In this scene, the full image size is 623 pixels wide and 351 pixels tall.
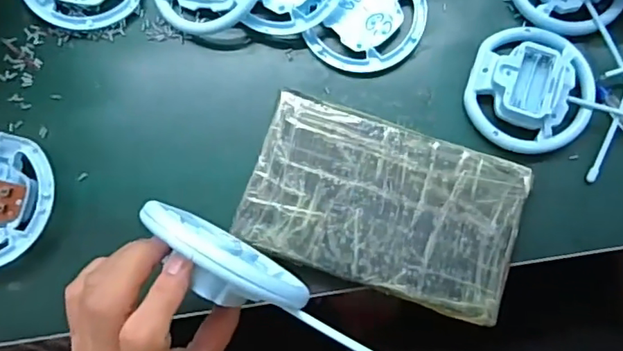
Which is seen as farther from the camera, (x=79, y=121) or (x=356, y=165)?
(x=79, y=121)

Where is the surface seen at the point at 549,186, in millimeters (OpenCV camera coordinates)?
(194, 10, 429)

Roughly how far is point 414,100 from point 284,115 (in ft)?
0.354

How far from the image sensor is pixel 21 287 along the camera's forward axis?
438mm

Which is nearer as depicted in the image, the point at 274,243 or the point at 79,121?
the point at 274,243

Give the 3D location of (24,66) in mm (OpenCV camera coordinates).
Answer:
(-229, -88, 466)

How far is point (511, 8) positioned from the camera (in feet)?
1.479

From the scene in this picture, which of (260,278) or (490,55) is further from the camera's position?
(490,55)

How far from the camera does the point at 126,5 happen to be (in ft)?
1.531

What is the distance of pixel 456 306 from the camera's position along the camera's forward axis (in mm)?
392

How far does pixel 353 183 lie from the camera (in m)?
0.411

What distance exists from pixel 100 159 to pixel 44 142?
45 mm

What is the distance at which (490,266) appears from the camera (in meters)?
0.395

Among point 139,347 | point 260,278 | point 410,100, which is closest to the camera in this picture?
point 139,347

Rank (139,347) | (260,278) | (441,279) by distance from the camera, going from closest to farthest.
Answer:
(139,347) → (260,278) → (441,279)

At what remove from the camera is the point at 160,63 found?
1.515 ft

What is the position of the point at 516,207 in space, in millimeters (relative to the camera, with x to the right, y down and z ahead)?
(154, 24, 399)

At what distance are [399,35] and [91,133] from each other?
0.260 metres

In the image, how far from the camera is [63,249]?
1.442 feet

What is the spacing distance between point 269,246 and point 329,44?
6.93 inches

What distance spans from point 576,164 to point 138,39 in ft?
1.221

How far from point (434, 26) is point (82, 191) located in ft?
1.026

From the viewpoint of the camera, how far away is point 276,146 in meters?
0.420
